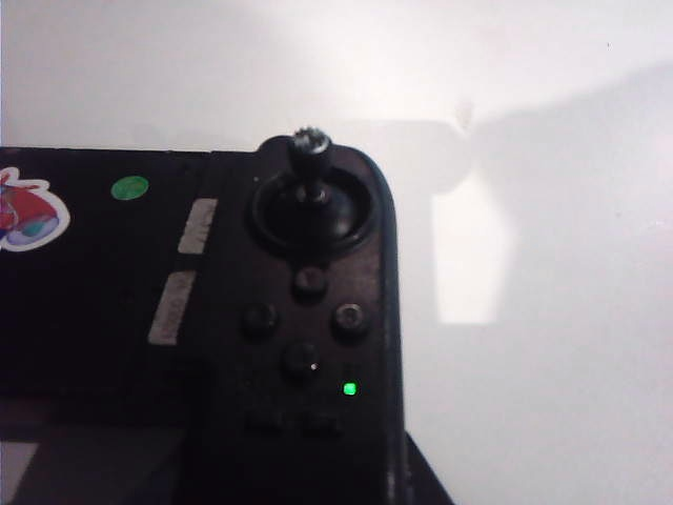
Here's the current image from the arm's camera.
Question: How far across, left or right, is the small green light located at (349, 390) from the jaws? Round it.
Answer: For the small green light located at (349, 390): 0.01 meters to the right.

